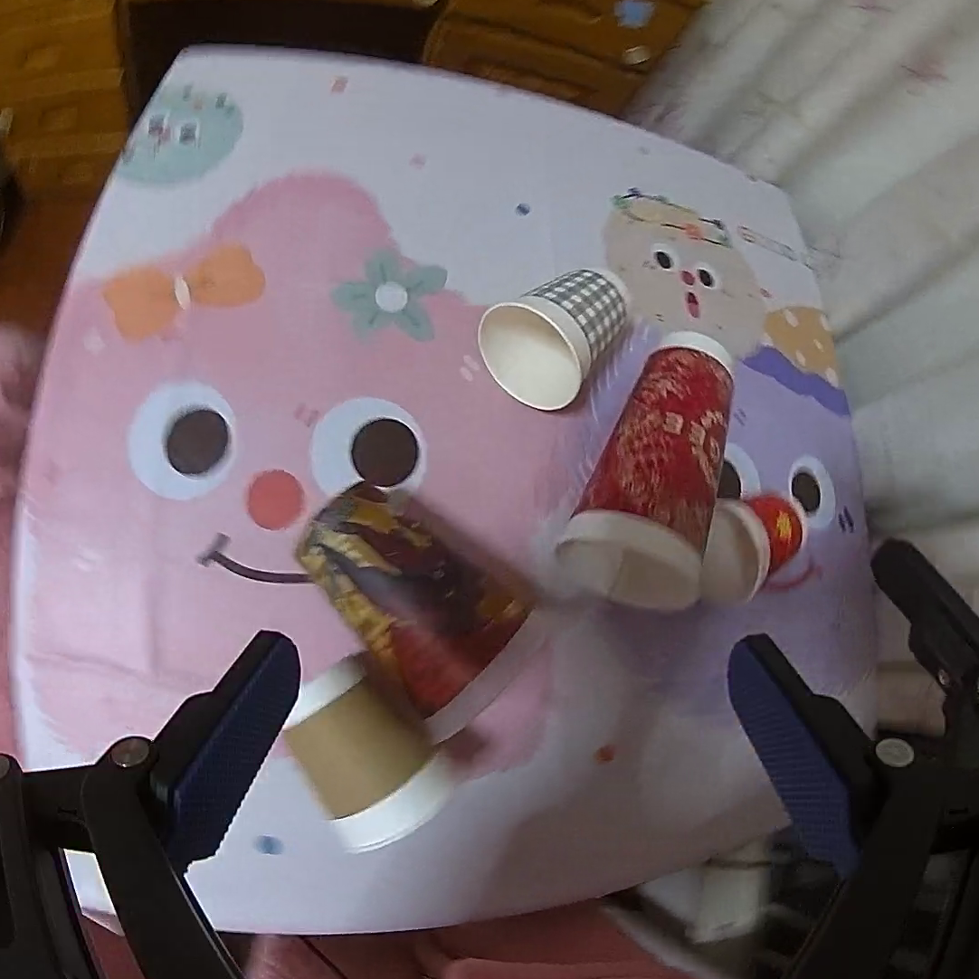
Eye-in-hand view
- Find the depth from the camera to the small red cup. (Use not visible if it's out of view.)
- 34.2 cm
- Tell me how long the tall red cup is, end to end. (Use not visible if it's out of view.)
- 19.1 cm
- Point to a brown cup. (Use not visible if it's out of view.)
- (x=360, y=749)
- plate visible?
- nope
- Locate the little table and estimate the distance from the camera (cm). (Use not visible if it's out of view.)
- (x=105, y=405), 28.8 cm
